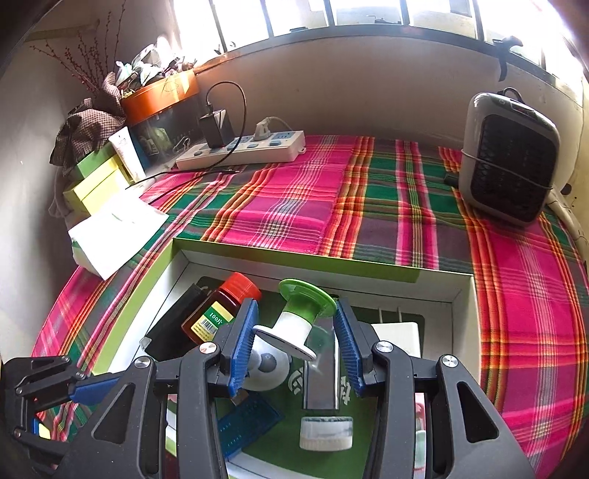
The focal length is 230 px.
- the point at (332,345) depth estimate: 12.6 cm
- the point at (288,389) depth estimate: 12.0 cm
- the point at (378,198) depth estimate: 23.1 cm
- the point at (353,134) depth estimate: 40.0 cm
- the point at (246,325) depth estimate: 9.4 cm
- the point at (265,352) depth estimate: 12.5 cm
